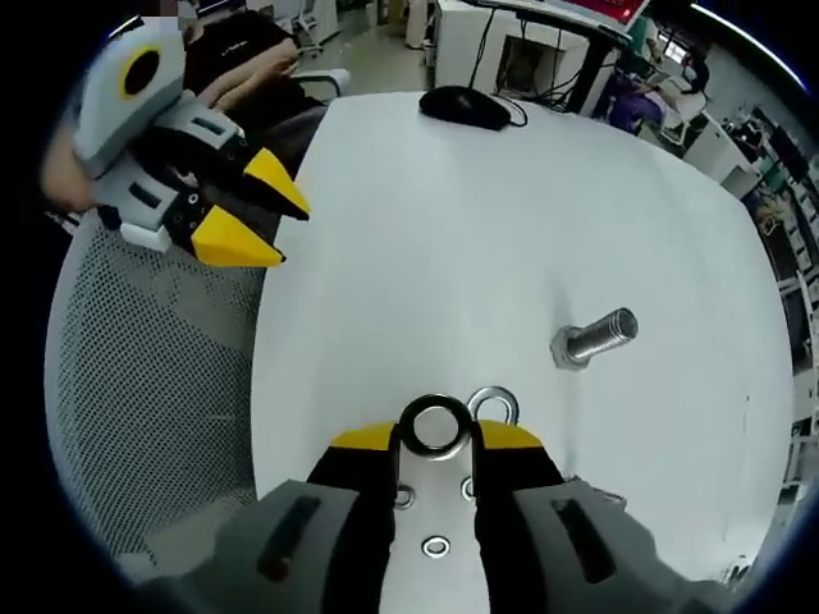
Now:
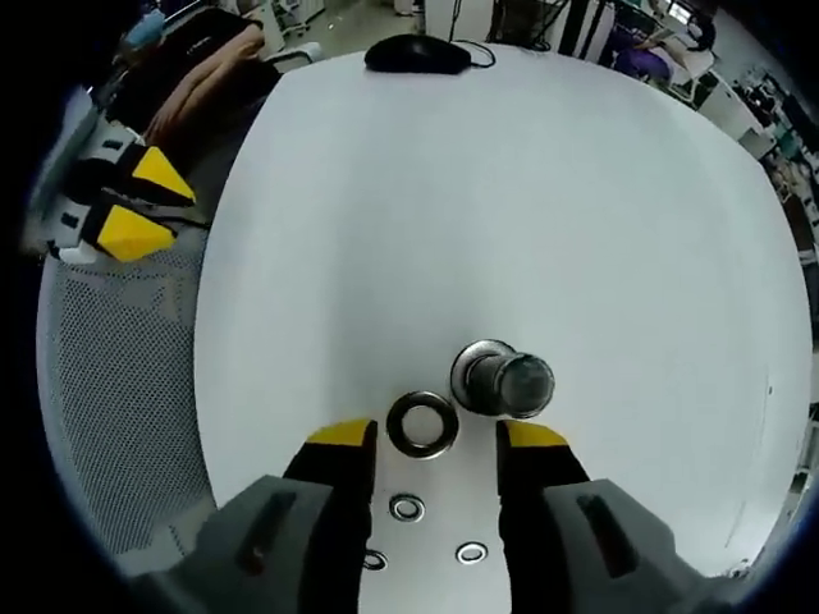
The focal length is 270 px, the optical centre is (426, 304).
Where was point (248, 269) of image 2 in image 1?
[328, 285]
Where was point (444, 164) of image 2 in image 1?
[498, 217]
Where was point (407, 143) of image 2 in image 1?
[468, 195]
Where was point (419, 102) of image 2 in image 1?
[471, 158]
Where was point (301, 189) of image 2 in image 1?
[378, 221]
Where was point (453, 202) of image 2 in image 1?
[508, 250]
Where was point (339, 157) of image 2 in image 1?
[411, 198]
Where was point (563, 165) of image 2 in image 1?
[582, 224]
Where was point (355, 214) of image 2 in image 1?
[432, 250]
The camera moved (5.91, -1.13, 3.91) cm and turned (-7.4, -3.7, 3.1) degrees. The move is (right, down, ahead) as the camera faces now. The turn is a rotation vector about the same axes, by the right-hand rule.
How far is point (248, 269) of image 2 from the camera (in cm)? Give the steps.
Match in image 1: (328, 285)
Lens distortion: too large to triangulate
Depth ≈ 15.4 cm
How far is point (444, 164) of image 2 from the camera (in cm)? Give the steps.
Match in image 1: (498, 217)
Lens distortion: too large to triangulate
Depth ≈ 16.4 cm
